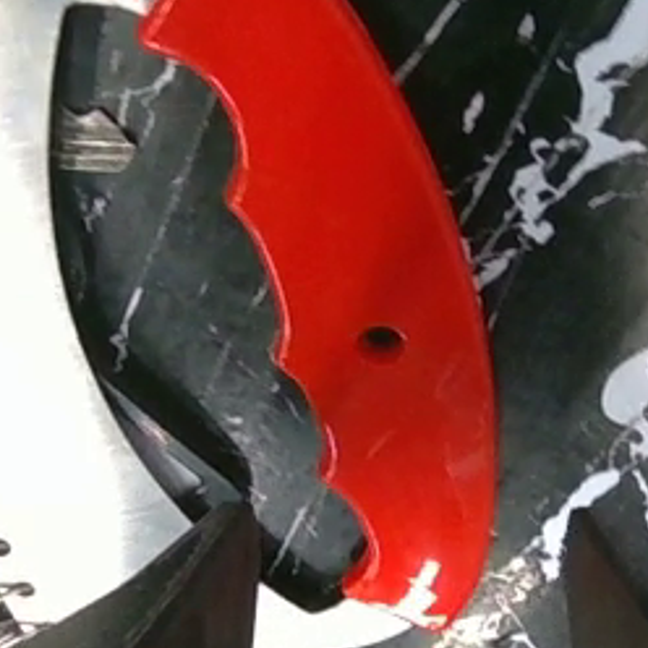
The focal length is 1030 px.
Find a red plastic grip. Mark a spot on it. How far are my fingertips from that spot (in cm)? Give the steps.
Where the fingertips would meet: pixel (408, 523), depth ≈ 14.9 cm
Red plastic grip: pixel (346, 275), depth ≈ 13.8 cm
Forward = object depth - fingertip depth = 13.8 - 14.9 = -1.1 cm
Right of the fingertips ≈ -0.8 cm
Down from the fingertips ≈ -3.5 cm
Distance = √(forward² + right² + down²) = √((-1.1)² + (-0.8)² + (-3.5)²) = 3.8 cm
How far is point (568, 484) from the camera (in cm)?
16.3
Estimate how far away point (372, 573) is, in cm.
17.0
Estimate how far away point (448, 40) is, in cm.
12.4
